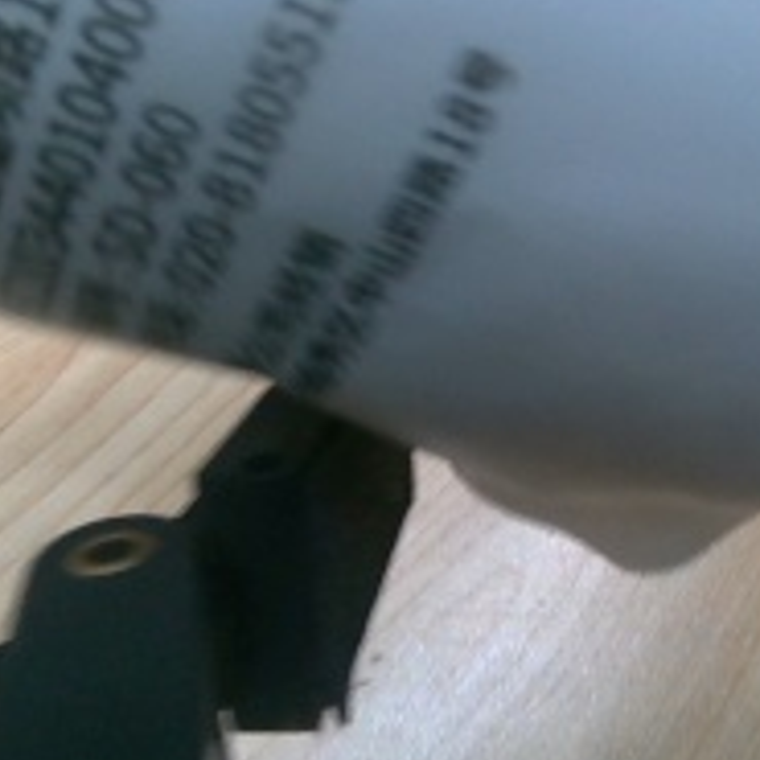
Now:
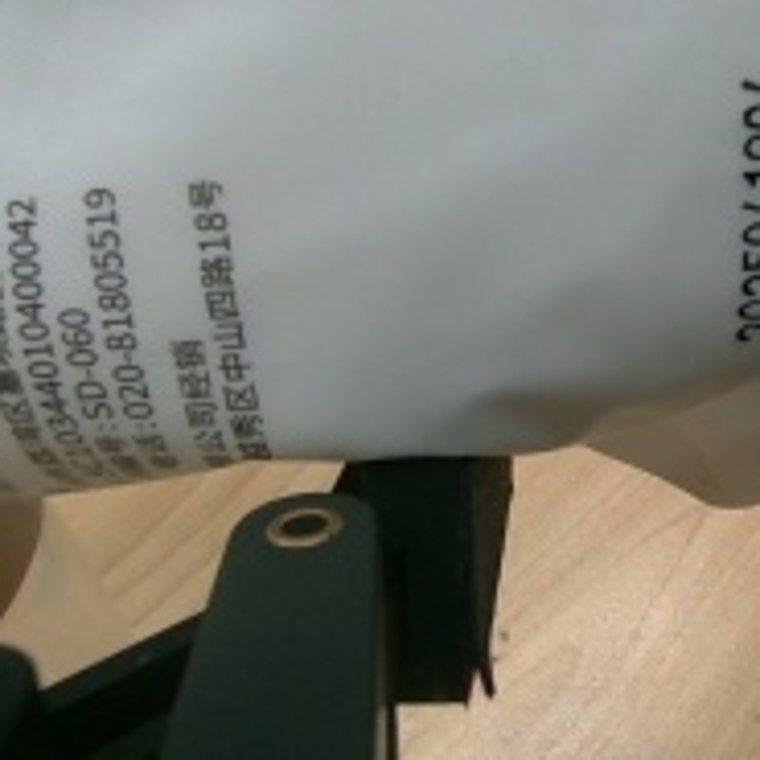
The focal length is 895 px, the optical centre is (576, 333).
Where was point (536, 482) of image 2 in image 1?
hidden
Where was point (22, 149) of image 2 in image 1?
out of view
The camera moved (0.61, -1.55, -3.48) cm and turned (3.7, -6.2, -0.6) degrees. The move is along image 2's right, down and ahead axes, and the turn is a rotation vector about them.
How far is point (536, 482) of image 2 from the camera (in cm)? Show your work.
Same point in image 1: hidden, so can't triangulate
Depth by eye ≈ 23.2 cm
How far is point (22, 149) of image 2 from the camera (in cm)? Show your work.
Same point in image 1: out of view, so can't triangulate
Depth by eye ≈ 5.9 cm
